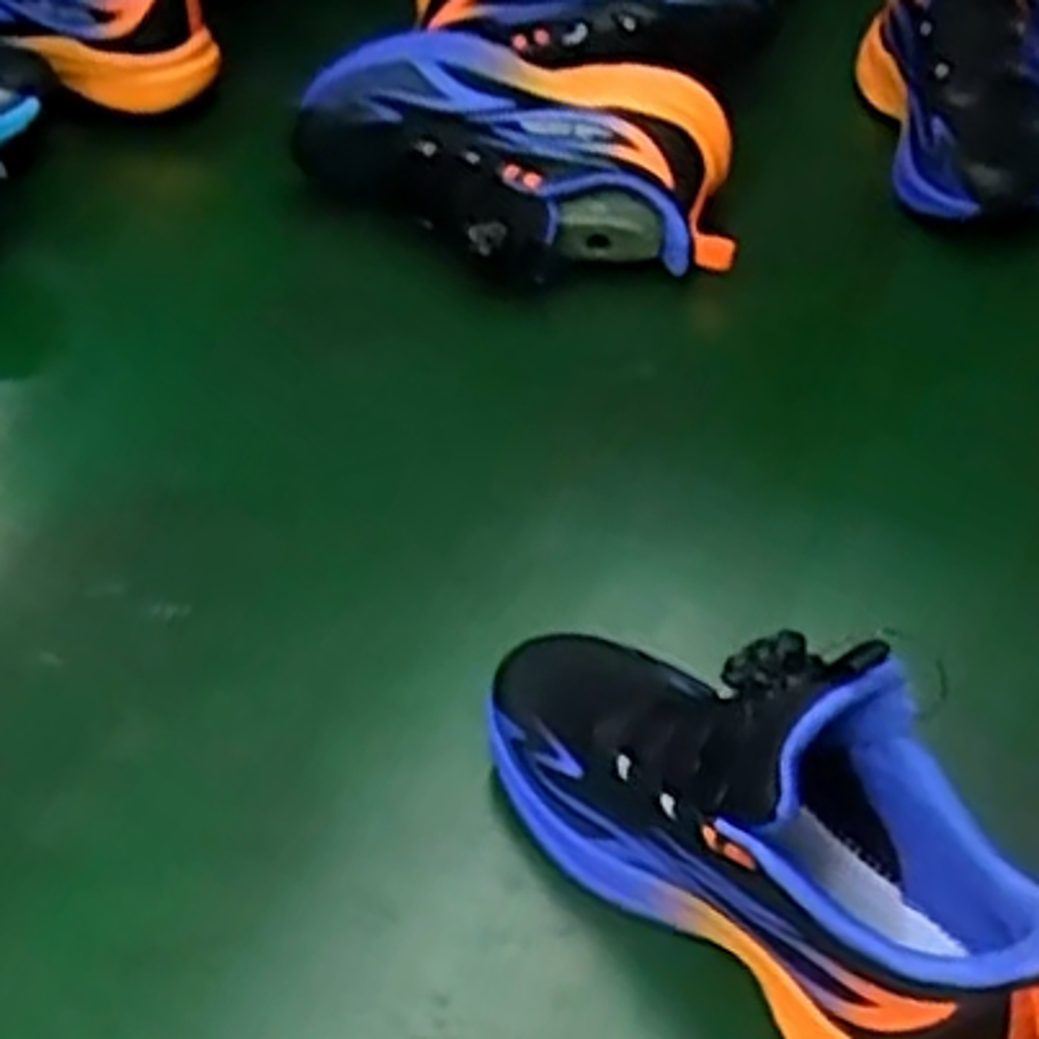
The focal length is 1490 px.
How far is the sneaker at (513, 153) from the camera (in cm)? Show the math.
Edge pixels: (297, 110), (722, 187)
Physical span parallel to the image plane ≈ 24.9 cm
Span in the image = √((722 - 297)² + (187 - 110)²) = 432 px
Depth = focal length · physical span / span in the image = 1490 · 24.9 / 432 = 85.9 cm
